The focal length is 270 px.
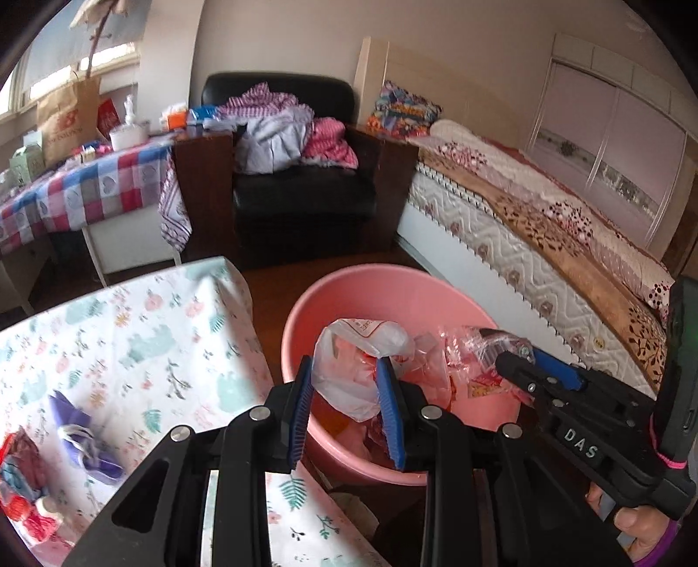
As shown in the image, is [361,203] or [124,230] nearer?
[124,230]

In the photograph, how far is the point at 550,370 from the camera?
150 mm

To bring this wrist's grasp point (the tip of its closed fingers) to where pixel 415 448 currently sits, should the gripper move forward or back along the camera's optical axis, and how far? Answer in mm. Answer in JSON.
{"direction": "back", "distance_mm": 65}

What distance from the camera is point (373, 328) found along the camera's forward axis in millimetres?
135

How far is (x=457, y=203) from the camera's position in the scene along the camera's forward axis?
2.989ft

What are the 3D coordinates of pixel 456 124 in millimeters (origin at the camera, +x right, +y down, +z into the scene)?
(615, -959, 1194)

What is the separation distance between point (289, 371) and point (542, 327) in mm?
846

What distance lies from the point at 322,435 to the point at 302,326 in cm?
10.1

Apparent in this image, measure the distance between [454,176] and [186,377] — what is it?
106.6 centimetres

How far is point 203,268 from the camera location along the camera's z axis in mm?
282

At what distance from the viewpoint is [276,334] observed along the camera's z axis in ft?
2.762

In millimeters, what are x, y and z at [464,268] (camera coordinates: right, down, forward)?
(452, -106, 963)

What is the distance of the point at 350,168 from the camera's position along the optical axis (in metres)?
1.079

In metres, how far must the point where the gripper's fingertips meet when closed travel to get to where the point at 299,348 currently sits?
0.097

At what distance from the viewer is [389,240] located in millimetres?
1257

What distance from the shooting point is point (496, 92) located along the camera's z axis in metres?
1.526

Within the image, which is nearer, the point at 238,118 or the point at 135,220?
the point at 135,220

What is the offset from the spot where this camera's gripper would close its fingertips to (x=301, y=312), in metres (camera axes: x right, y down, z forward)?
(-0.039, -0.021, 0.098)

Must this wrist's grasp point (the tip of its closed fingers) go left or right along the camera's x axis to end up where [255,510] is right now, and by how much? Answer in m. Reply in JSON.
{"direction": "left", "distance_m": 0.019}

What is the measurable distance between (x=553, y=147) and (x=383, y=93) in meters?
2.271

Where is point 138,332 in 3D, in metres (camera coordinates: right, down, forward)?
(-0.216, 0.038, 0.214)

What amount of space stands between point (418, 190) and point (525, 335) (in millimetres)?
728

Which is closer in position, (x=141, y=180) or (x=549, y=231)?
(x=141, y=180)

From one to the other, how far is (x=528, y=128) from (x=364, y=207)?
2.551 m

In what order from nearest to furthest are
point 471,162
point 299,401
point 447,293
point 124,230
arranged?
point 299,401 → point 447,293 → point 124,230 → point 471,162

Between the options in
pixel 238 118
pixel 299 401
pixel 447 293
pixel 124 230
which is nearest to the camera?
pixel 299 401

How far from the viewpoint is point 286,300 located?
0.951 m
